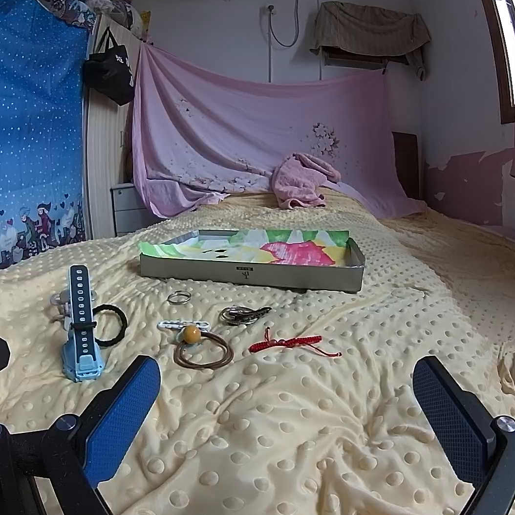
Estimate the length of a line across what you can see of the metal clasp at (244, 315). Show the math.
Actual size ≈ 5.0 cm
Opposite edges: (219, 315), (264, 315)
Size in pixels = 264 − 219 = 45 px
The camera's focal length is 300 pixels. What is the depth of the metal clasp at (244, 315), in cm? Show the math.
Distance from the camera = focal length × actual size ÷ size in pixels = 300 × 5.0 ÷ 45 = 33.3 cm
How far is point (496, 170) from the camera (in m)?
1.044
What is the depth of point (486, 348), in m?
0.270
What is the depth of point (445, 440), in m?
0.074
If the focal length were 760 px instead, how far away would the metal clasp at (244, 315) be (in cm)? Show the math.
Distance from the camera = focal length × actual size ÷ size in pixels = 760 × 5.0 ÷ 45 = 84.4 cm
